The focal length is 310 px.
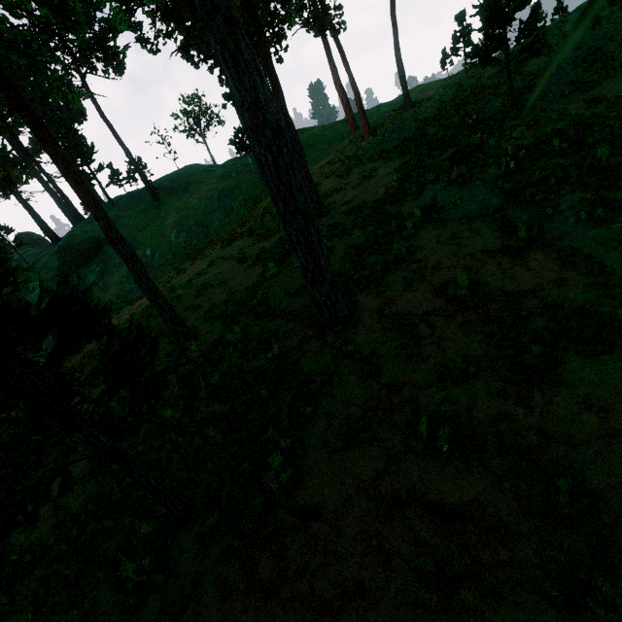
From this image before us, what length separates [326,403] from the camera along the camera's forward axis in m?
6.26

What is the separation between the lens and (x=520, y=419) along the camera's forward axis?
4449 mm

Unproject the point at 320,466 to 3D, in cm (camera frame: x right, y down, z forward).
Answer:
(16, 266, 534)

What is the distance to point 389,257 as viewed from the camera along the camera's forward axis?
974 cm

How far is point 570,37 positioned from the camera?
0.71 ft

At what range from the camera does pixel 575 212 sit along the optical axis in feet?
23.4

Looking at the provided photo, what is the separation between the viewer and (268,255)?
1867cm

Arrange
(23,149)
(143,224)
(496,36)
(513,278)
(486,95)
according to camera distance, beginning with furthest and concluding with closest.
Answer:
(23,149)
(143,224)
(486,95)
(496,36)
(513,278)

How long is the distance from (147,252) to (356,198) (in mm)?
28403

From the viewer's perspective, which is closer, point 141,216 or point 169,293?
point 169,293

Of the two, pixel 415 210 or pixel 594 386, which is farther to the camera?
pixel 415 210

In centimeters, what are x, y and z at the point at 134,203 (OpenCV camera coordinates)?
(-2939, -1789, 5181)

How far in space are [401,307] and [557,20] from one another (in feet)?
108

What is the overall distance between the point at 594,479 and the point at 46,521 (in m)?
10.9

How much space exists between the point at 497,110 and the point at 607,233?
14.9 m

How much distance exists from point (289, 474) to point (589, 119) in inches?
558

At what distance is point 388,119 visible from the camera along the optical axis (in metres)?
31.7

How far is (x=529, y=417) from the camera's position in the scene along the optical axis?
14.5 ft

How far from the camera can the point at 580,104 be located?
13.7 m

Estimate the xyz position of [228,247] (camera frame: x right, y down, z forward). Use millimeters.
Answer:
(-6886, -5338, 26078)

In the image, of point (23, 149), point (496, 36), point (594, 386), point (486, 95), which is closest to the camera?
point (594, 386)

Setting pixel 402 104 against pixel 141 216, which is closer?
pixel 402 104

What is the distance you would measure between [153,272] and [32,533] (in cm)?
3038
